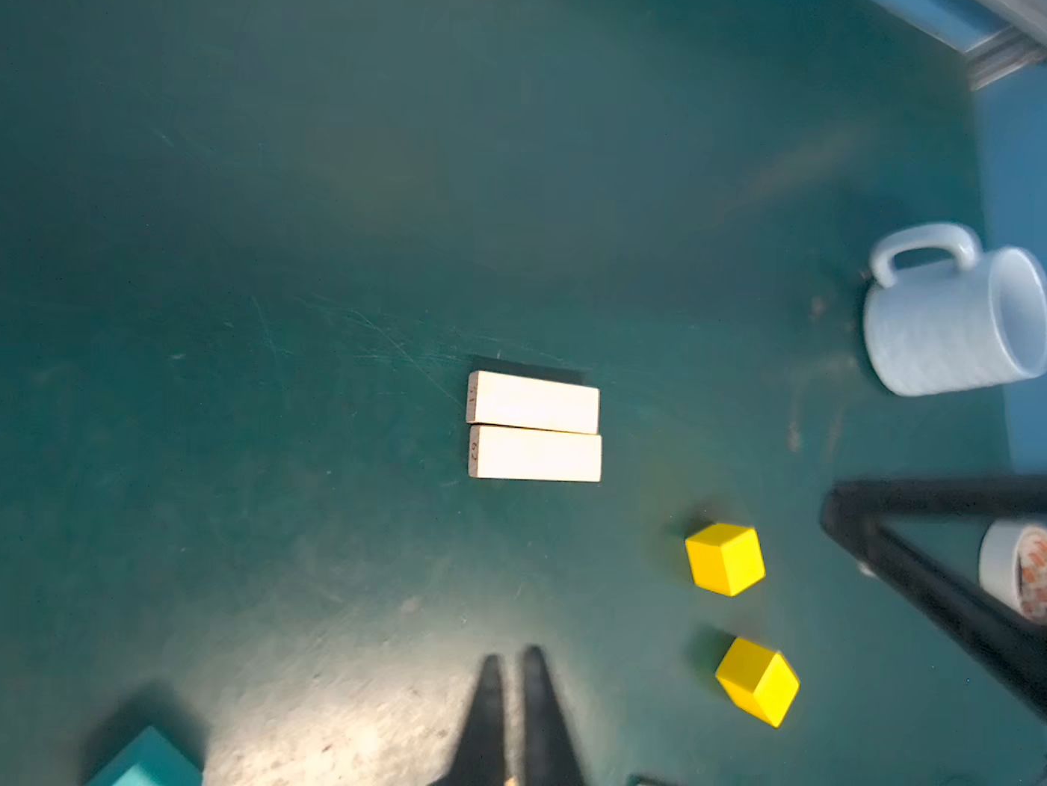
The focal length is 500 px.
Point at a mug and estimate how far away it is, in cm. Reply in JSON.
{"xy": [956, 316], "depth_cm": 36.3}
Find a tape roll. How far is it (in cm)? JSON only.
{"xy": [1031, 559], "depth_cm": 48.7}
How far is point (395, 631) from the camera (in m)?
0.244
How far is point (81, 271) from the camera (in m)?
0.204
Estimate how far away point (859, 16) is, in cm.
47.4
